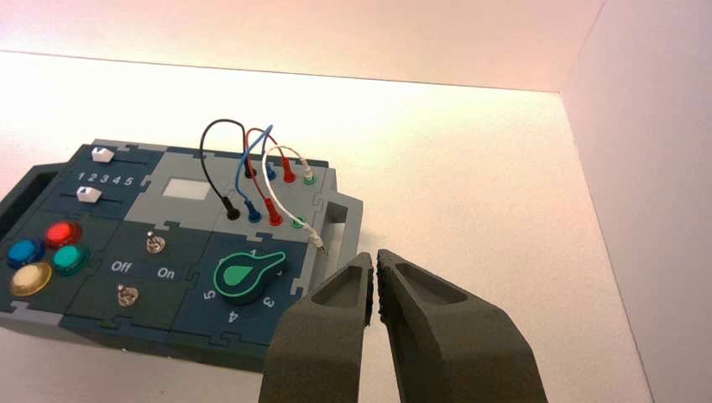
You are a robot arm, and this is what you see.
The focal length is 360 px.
Q1. What's the depth to the surface at 286,268?
A1. 0.327 m

Q2. What's the depth to the green knob seen at 246,274?
A2. 0.302 m

Q3. What's the depth to the surface at 597,331?
A3. 0.373 m

Q4. What's the depth to the surface at 243,298?
A4. 0.297 m

Q5. What's the depth to the surface at 185,93?
A5. 0.630 m

Q6. What's the depth to the surface at 564,384?
A6. 0.344 m

Q7. Is it more than 0.2 m from the camera to the surface at 34,197?
A7. yes

Q8. What is the distance between the camera and the surface at 41,78?
A8. 0.667 m

